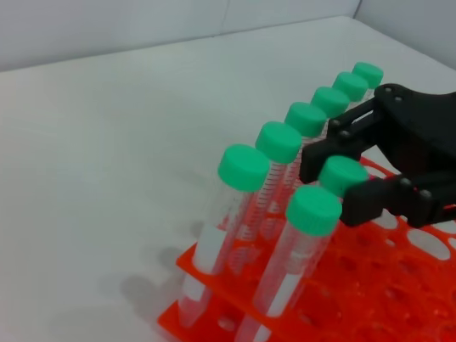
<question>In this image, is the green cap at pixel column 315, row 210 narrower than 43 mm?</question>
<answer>yes</answer>
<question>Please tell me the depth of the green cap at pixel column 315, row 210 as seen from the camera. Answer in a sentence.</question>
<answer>That's 202 mm.</answer>
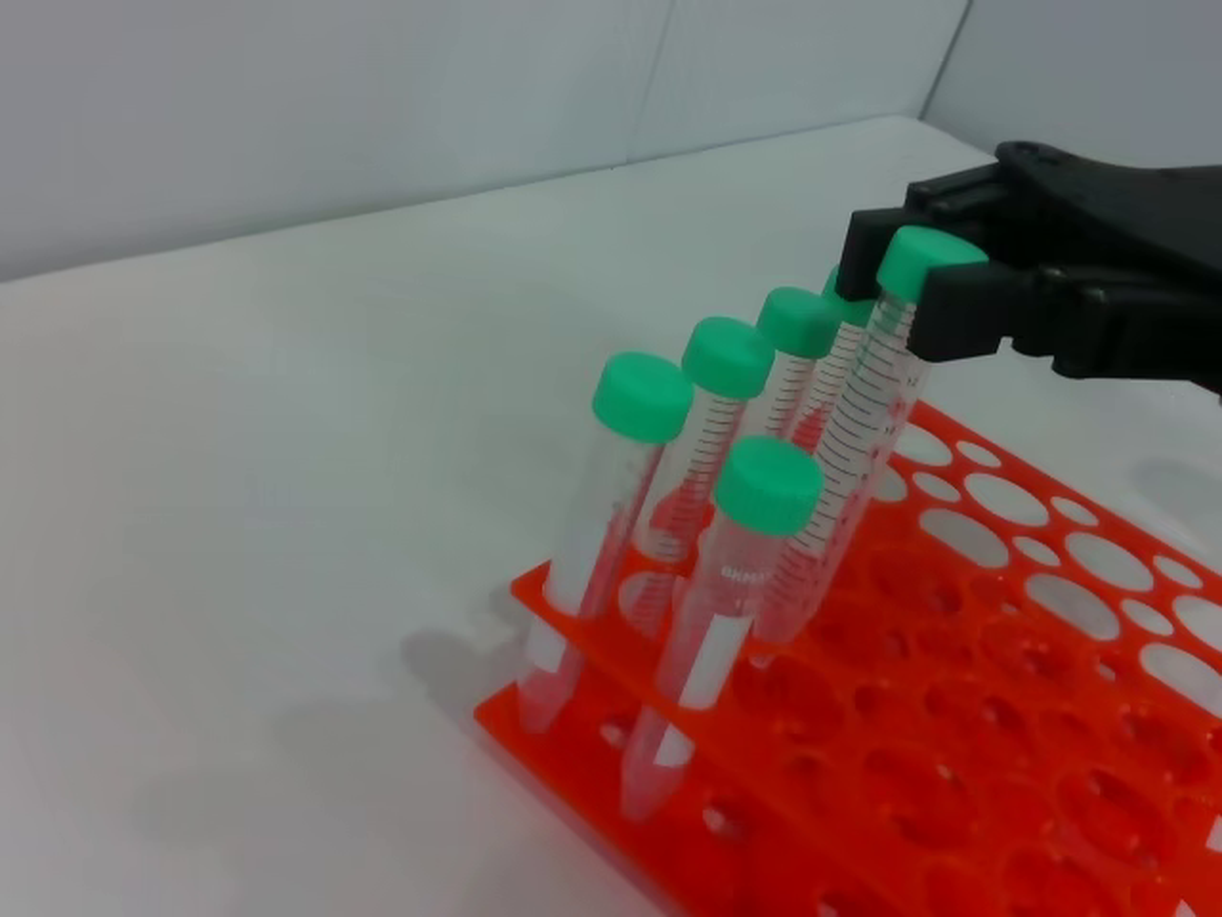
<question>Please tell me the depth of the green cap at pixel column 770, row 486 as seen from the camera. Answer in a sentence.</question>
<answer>That's 220 mm.</answer>
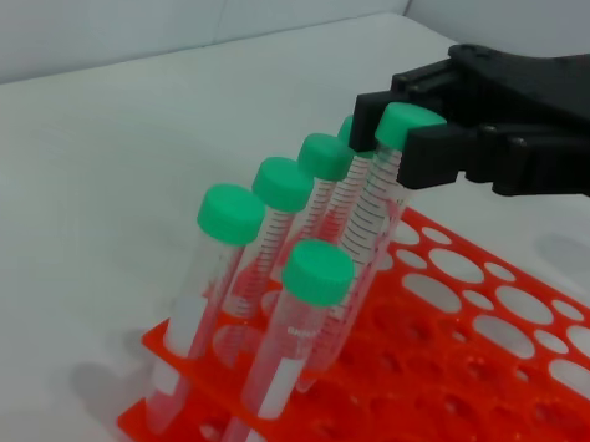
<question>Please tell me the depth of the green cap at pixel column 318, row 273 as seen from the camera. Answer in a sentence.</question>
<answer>That's 220 mm.</answer>
